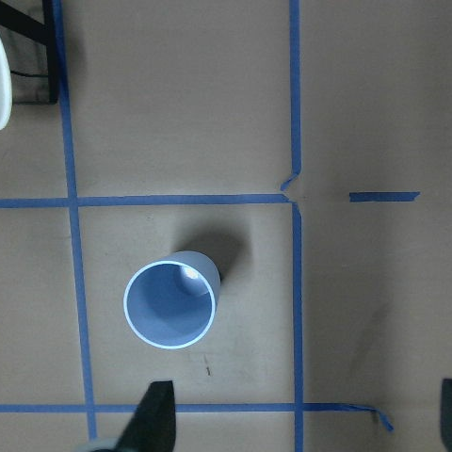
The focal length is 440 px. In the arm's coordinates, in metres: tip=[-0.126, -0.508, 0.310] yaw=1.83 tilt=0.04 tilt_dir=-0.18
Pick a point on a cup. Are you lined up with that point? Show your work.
Cup: pixel (170, 298)
Going straight down, the gripper lands at: (293, 239)
Offset right in the image ≈ -0.131 m
Offset up in the image ≈ -0.060 m
Image right, in the arm's axes = (cos(yaw), sin(yaw)) = (cos(1.83), sin(1.83)) = (-0.256, 0.967)
Image up, in the arm's axes = (-sin(yaw), cos(yaw)) = (-0.967, -0.256)
Move = offset right × image right + offset up × image up = -0.131 × (-0.256, 0.967) + (-0.060) × (-0.967, -0.256) = (0.092, -0.111) m
New position = tip + move = (-0.126, -0.508) + (0.092, -0.111) = (-0.034, -0.619) m
Length of the move = √(0.092² + (-0.111)²) = 0.144 m
Lined up (within 0.02 m)? 0.144 ≥ 0.02, so no
